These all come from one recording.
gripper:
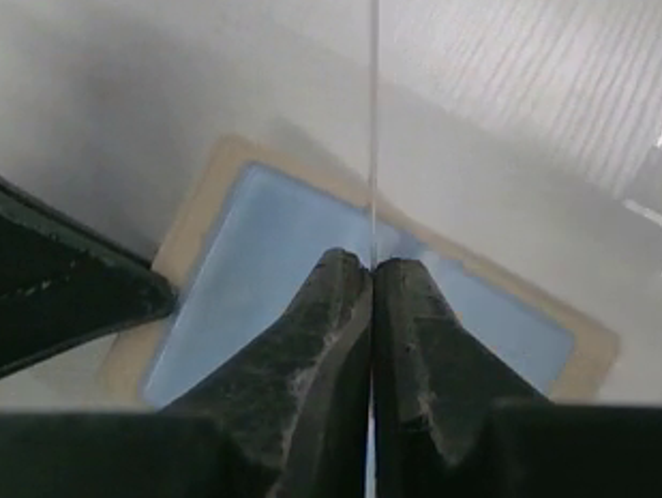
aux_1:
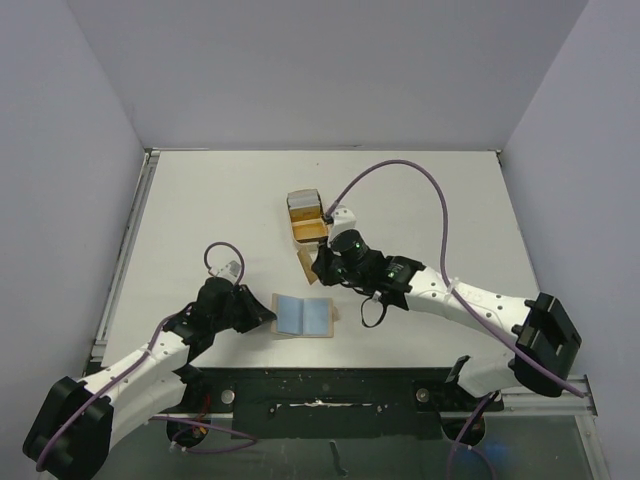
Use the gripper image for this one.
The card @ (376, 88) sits 11.7 inches from the camera.
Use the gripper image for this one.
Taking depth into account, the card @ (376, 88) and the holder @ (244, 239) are 2.9 inches apart.
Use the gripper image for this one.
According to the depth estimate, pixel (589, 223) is 10.9 inches from the camera.
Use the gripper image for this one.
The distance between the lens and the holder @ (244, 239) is 12.5 inches.
